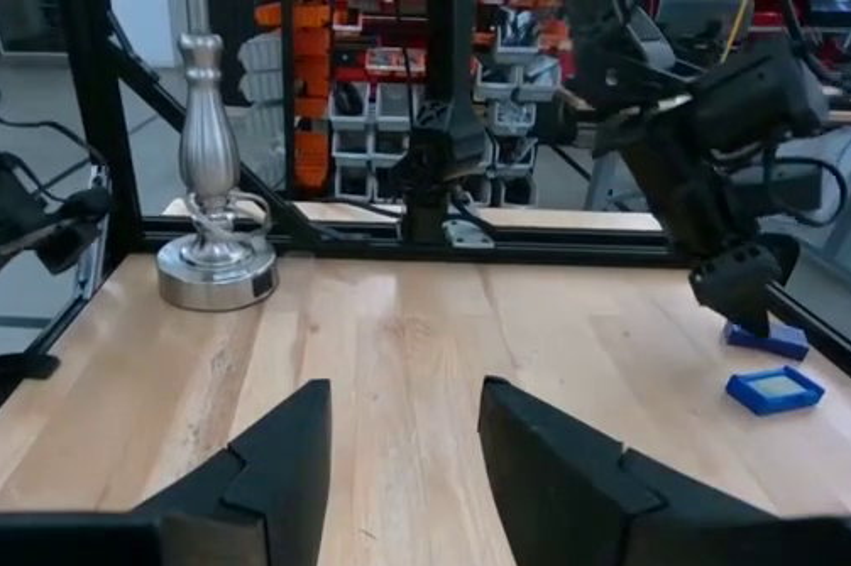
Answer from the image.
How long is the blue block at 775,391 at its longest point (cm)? around 6.8 cm
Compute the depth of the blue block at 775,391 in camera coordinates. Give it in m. around 0.433 m
